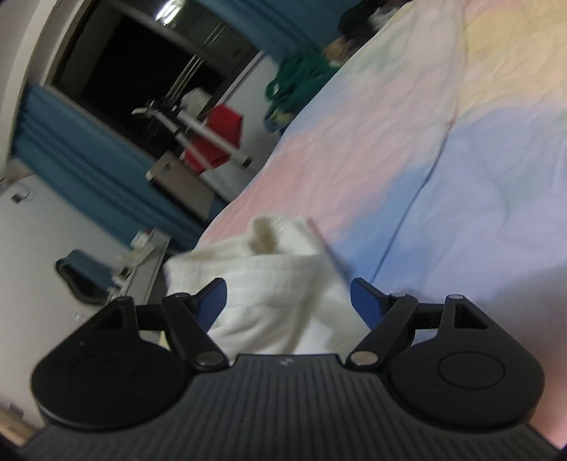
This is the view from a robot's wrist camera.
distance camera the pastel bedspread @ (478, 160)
0.20 m
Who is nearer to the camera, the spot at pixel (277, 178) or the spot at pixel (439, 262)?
the spot at pixel (439, 262)
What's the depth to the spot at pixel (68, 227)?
1.64 m
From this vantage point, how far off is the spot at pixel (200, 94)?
2.04 m
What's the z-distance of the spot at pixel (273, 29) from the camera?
1.33 m
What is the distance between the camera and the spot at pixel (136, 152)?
1.72 m
